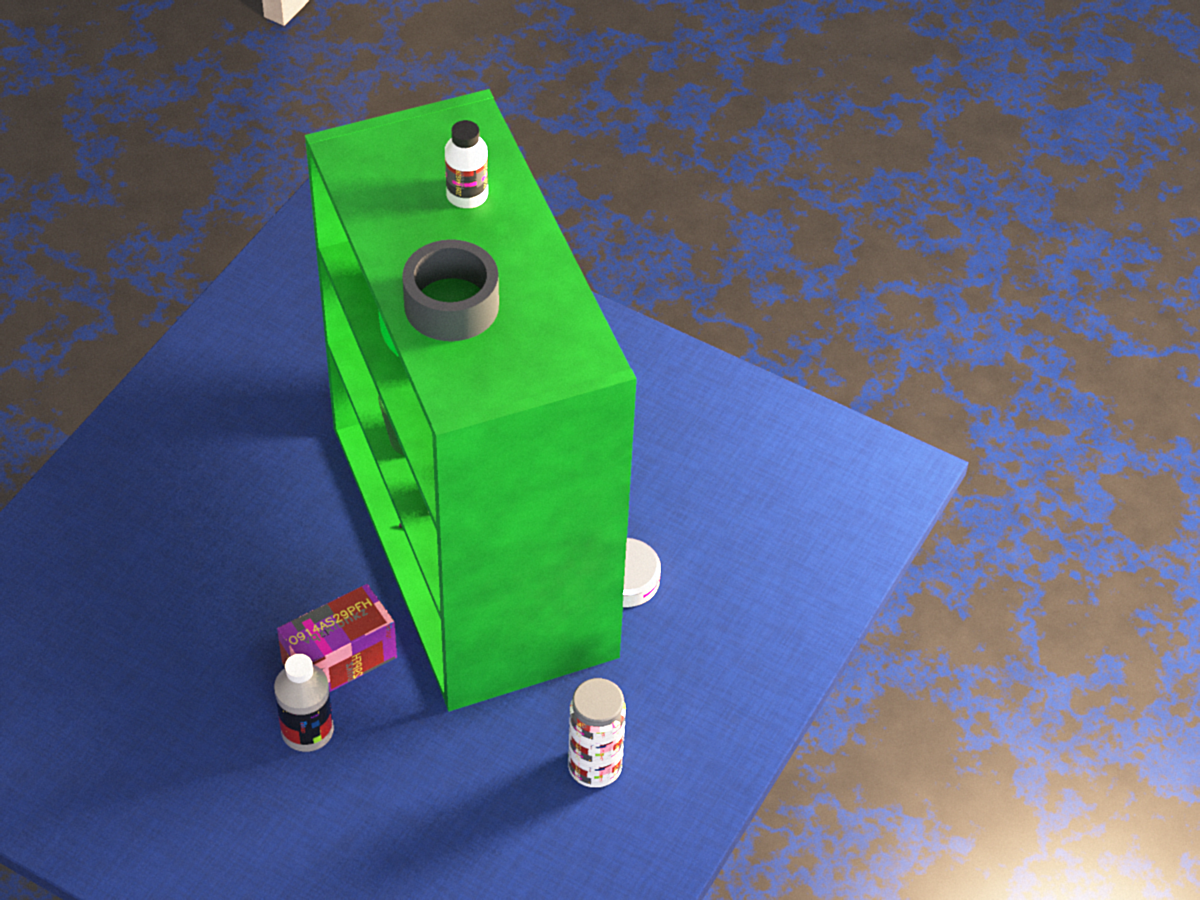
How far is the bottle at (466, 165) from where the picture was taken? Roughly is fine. approx. 2.6 m
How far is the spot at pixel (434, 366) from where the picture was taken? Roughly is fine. approx. 2.5 m
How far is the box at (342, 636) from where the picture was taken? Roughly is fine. approx. 2.8 m
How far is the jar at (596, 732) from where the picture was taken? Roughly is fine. approx. 2.7 m
